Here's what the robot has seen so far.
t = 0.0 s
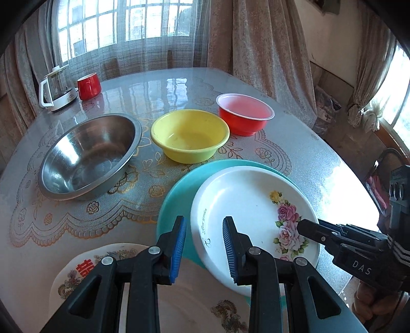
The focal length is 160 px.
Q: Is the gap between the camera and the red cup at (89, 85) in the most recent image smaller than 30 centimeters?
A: nope
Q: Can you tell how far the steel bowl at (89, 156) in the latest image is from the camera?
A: The camera sees the steel bowl at (89, 156) in the latest image at a depth of 22.0 centimeters.
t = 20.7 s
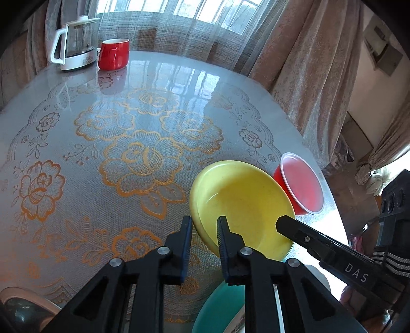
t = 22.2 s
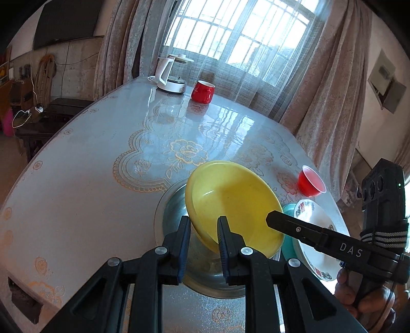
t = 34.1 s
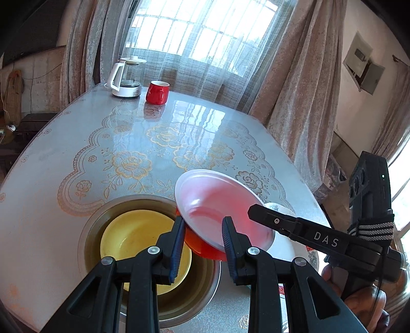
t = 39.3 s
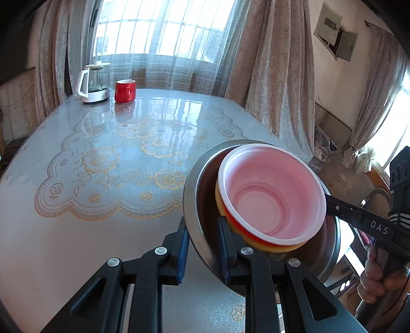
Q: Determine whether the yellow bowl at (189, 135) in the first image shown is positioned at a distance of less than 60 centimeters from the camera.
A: yep
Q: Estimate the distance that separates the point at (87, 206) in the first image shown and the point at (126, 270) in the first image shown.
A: The point at (126, 270) in the first image shown lies at a distance from the point at (87, 206) in the first image shown of about 15.9 centimeters.
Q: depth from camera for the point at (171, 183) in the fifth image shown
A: The distance between the lens and the point at (171, 183) in the fifth image shown is 28.9 centimeters.
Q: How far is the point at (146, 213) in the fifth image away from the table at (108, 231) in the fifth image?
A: The actual distance between the point at (146, 213) in the fifth image and the table at (108, 231) in the fifth image is close to 6.8 centimeters.
